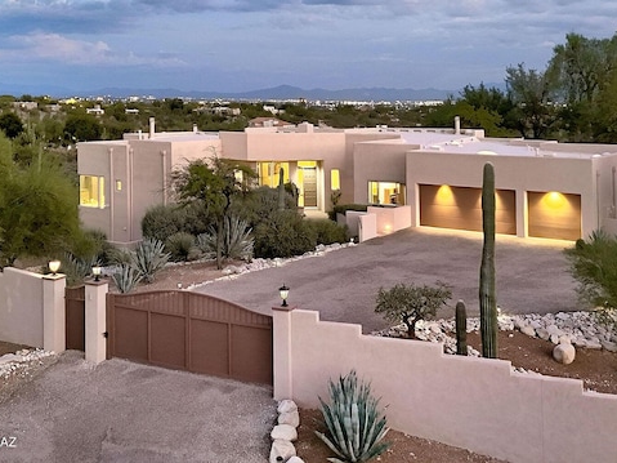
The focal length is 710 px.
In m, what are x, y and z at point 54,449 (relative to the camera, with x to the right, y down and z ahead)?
(-3.50, 3.00, 9.97)

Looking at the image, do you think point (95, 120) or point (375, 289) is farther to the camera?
point (95, 120)

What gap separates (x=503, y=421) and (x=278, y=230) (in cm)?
1416

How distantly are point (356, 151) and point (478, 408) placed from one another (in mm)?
20377

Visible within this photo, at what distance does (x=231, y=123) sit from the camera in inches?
2523

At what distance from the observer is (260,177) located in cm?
3168

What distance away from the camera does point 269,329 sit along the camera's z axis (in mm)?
11253

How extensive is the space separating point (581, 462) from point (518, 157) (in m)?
16.0

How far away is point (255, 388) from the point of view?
1133cm

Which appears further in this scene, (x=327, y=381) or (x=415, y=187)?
(x=415, y=187)

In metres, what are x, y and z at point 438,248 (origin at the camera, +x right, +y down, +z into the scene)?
(4.13, 0.53, 22.50)

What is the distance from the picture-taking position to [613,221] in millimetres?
22375

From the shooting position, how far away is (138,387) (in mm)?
11630

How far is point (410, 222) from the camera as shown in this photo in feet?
86.5

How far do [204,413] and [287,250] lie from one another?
1211 centimetres

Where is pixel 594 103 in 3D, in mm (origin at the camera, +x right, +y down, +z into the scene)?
(17480, -7797, 43063)

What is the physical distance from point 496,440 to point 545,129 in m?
40.9

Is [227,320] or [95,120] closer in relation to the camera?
[227,320]

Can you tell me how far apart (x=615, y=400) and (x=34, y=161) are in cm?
1846

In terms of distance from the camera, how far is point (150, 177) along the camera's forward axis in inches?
1152

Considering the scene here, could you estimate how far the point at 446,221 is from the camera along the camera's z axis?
25939 mm

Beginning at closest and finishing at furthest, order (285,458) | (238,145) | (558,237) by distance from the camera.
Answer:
(285,458), (558,237), (238,145)

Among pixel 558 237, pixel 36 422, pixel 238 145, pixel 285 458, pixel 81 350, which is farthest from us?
pixel 238 145
